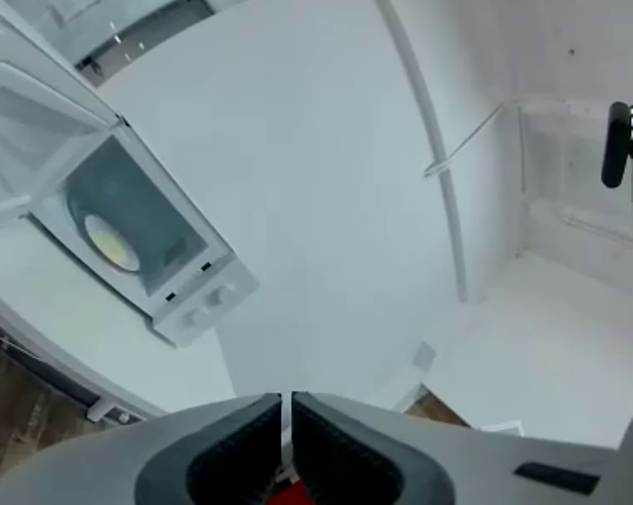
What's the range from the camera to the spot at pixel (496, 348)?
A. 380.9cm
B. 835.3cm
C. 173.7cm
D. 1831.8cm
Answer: C.
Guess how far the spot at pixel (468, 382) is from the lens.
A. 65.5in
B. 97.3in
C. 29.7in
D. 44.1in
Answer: A.
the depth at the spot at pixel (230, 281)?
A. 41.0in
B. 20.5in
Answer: B.
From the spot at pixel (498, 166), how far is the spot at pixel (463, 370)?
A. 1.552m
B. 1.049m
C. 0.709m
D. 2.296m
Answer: A.
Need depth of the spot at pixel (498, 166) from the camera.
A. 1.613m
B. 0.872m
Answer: A.
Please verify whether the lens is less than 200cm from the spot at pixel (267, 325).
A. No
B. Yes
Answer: B.
